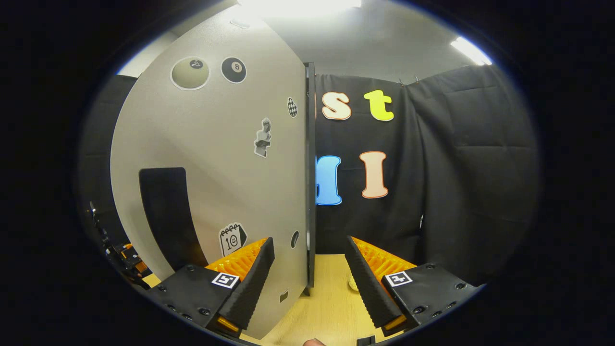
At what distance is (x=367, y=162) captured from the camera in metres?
0.861

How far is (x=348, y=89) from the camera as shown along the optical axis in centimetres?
90.3

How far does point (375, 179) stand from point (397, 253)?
0.629m

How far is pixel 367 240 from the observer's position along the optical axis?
2.809 feet

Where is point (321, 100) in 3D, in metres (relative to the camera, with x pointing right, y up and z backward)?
(0.082, 0.564, -0.888)

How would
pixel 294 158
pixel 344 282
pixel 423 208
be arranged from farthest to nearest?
pixel 423 208, pixel 344 282, pixel 294 158

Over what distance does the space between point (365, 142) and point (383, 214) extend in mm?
506

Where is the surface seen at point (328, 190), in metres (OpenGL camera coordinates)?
(0.111, -0.082, -0.832)

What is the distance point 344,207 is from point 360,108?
0.721m

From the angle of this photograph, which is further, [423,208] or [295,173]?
[423,208]

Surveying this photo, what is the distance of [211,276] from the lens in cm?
6.2

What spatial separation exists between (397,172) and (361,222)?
41.6cm

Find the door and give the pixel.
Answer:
(216, 158)

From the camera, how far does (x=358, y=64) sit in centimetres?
96.0

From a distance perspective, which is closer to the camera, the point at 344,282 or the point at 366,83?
the point at 344,282

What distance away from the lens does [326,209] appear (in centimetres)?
85.2

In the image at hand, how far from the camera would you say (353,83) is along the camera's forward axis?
907 millimetres

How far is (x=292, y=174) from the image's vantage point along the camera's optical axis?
0.292 meters
